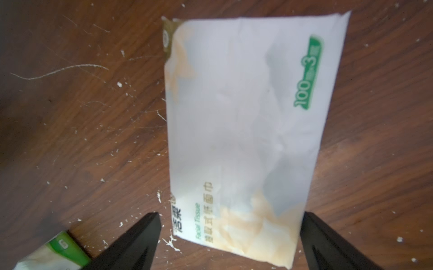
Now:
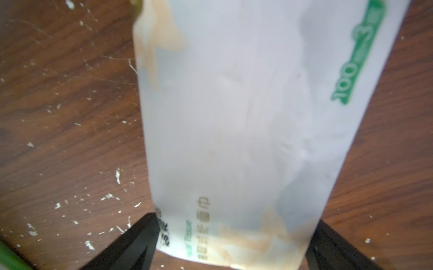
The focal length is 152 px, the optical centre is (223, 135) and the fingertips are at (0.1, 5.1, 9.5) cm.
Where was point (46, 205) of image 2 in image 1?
[114, 225]
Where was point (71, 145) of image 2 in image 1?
[126, 177]
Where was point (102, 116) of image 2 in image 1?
[144, 152]
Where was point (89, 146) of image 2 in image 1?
[138, 176]
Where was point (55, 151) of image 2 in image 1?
[117, 182]
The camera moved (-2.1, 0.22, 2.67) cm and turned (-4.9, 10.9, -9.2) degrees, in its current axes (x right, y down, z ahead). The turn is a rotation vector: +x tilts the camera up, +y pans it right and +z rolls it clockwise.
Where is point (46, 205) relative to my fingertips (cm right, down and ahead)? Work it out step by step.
Same point in image 1: (114, 225)
Lens distortion: small
With the camera's turn undone = (114, 225) rotated by (4.9, -10.9, 9.2) degrees = (55, 200)
Parallax in x = 55 − 46 = 9 px, too small to triangulate
Depth ≈ 15.7 cm
Right of the camera ≈ -18.5 cm
Down from the camera ≈ 6.8 cm
Offset = (right, down, depth) − fingertips = (-18.5, 6.8, 15.7) − (0.1, 5.1, 9.5) = (-18.6, 1.7, 6.2) cm
Between the fingers? no
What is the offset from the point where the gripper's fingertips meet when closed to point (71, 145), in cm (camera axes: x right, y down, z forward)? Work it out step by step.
Same point in image 1: (126, 177)
Lens distortion: small
With the camera's turn undone = (126, 177) rotated by (4.9, -10.9, 9.2) degrees = (76, 148)
Parallax in x = 76 − 71 = 5 px, too small to triangulate
Depth ≈ 13.3 cm
Right of the camera ≈ -13.5 cm
Down from the camera ≈ 0.8 cm
Offset = (right, down, depth) − fingertips = (-13.5, 0.8, 13.3) − (0.1, 5.1, 9.5) = (-13.6, -4.3, 3.8) cm
Between the fingers? no
